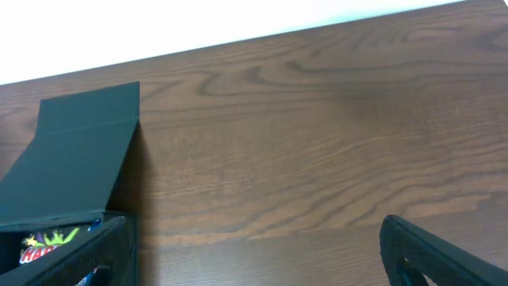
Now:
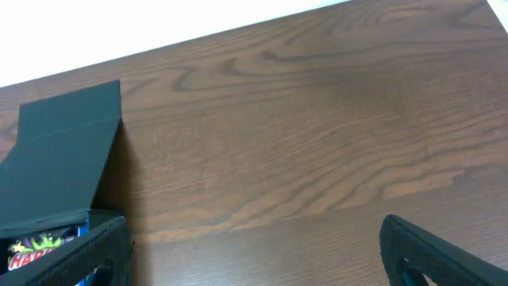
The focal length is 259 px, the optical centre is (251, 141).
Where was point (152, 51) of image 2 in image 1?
[177, 53]
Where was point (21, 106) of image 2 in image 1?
[41, 101]
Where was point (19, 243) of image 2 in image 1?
[32, 237]
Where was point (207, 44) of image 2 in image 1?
[233, 50]
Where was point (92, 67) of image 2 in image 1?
[117, 65]
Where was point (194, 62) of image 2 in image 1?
[219, 67]
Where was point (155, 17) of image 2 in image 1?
[184, 21]
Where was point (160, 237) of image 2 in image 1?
[176, 241]
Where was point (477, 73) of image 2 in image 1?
[506, 97]
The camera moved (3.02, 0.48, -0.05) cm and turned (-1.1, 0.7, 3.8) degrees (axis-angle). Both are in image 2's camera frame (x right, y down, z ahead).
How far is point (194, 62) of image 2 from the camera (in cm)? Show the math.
Match in image 1: (219, 67)
Lens distortion: small
Without the rotation = (219, 67) rotated by (1.1, -0.7, -3.8) degrees = (211, 64)
Disparity in x = 211 - 194 = 17 px
Pixels from centre = 211 - 251 = -40 px
Depth = (focal length · move right - pixels from centre · move ahead) / disparity = (259 · 3.02 - (-40) · (-0.05)) / 17 = (782.18 - 2) / 17 = 780.18 / 17 = 45.9 cm
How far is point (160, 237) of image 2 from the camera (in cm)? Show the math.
Match in image 1: (176, 241)
Lens distortion: small
Without the rotation = (176, 241) rotated by (1.1, -0.7, -3.8) degrees = (180, 240)
Disparity in x = 180 - 160 = 20 px
Pixels from centre = 180 - 251 = -71 px
Depth = (focal length · move right - pixels from centre · move ahead) / disparity = (259 · 3.02 - (-71) · (-0.05)) / 20 = (782.18 - 3.55) / 20 = 778.63 / 20 = 38.9 cm
